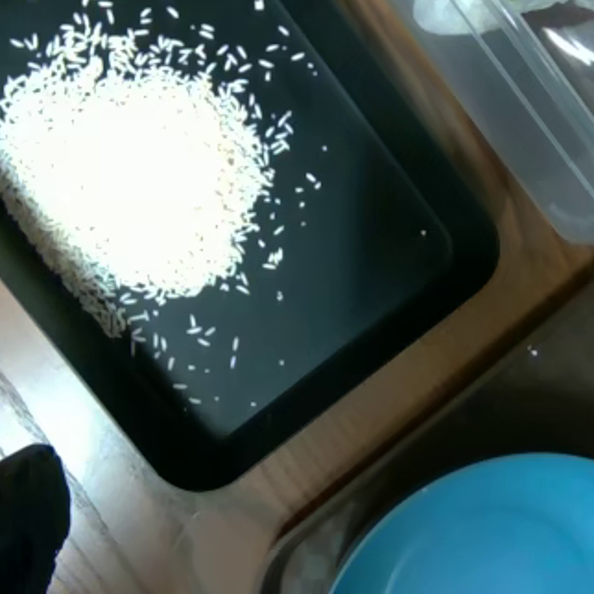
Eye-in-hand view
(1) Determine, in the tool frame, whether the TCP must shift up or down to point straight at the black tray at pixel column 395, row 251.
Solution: down
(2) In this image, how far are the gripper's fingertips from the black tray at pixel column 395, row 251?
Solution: 8.7 in
